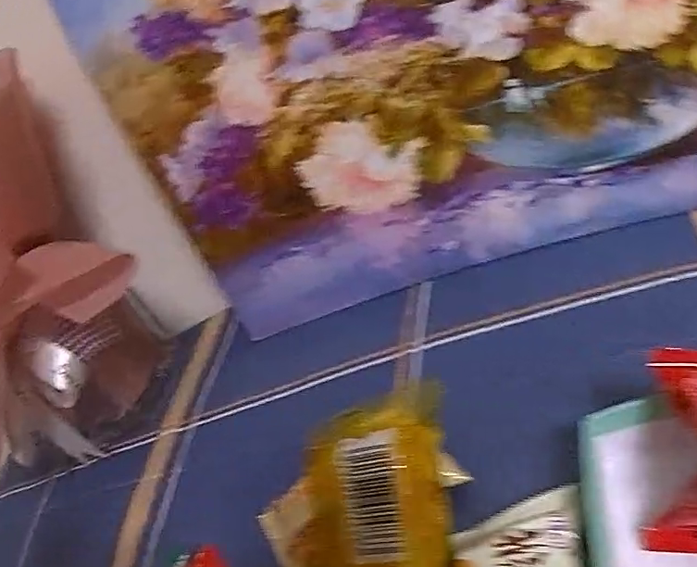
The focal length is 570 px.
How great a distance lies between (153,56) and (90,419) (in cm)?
31.2

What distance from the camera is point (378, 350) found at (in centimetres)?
37.9

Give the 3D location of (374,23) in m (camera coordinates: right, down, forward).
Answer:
(0.009, -0.169, 0.340)

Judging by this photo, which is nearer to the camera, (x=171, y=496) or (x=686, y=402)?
(x=686, y=402)

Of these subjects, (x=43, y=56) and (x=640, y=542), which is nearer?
(x=640, y=542)

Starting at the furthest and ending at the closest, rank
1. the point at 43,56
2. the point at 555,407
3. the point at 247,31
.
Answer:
1. the point at 43,56
2. the point at 247,31
3. the point at 555,407

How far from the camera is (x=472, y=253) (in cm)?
39.3

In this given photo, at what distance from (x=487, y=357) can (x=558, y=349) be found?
43 millimetres

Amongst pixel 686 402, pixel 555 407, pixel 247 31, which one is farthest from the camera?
pixel 247 31

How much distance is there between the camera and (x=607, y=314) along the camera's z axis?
0.971ft

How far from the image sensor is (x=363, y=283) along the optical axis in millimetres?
430

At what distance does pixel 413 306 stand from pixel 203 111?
212 millimetres

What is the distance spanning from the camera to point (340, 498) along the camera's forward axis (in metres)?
0.213

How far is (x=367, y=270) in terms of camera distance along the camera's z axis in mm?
423

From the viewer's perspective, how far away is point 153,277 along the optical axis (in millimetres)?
565

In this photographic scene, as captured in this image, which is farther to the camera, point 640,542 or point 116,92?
point 116,92

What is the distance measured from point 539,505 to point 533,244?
0.684 feet

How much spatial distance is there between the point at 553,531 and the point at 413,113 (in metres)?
0.269

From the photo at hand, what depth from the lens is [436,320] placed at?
1.218 feet

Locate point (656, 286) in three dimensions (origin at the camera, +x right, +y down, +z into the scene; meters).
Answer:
(0.174, -0.006, 0.294)

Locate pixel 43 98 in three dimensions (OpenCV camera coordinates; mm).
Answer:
(-286, -192, 463)

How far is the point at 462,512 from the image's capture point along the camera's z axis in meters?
0.246

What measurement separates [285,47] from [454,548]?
1.055 feet
